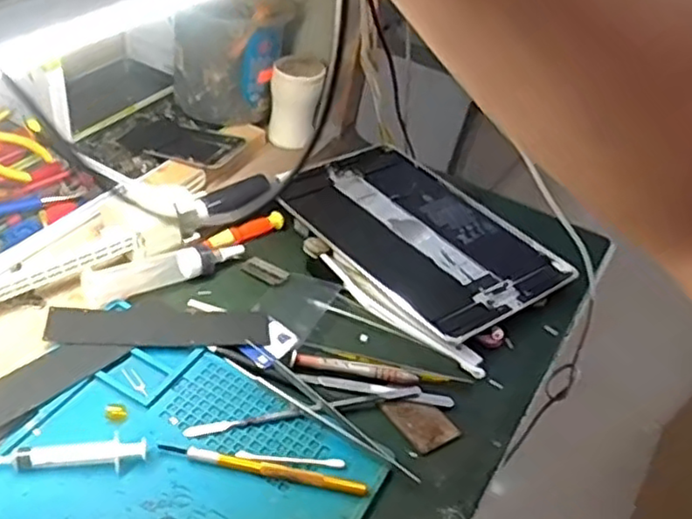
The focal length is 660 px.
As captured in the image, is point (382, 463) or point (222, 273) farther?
point (222, 273)

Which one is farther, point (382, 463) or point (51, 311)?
point (51, 311)

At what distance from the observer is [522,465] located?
1.239 meters

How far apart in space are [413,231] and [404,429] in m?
0.214

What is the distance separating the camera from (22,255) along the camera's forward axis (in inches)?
20.65

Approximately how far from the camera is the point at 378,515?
0.404 metres

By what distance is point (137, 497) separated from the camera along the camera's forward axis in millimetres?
382

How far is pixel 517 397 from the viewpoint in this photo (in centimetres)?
50.4

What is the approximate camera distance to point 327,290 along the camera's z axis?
0.556 metres

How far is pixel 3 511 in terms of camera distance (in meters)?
0.354

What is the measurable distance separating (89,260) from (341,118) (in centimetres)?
33.9

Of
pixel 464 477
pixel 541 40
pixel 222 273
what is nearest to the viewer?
pixel 541 40

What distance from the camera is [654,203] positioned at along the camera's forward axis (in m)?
0.284

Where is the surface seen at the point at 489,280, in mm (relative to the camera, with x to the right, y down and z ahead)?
(119, 20, 589)

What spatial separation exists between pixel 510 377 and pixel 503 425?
50 millimetres

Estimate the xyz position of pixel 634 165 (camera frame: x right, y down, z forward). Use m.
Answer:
(0.110, -0.035, 0.281)

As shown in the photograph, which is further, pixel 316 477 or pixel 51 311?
pixel 51 311

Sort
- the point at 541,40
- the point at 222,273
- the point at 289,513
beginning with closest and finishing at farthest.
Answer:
the point at 541,40
the point at 289,513
the point at 222,273

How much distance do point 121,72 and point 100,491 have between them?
1.902ft

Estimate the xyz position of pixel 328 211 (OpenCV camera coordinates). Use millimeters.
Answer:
(-19, -43, 625)

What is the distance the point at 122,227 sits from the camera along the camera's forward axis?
537 mm

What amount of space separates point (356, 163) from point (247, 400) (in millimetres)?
320

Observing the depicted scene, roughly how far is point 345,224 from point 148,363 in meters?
0.236
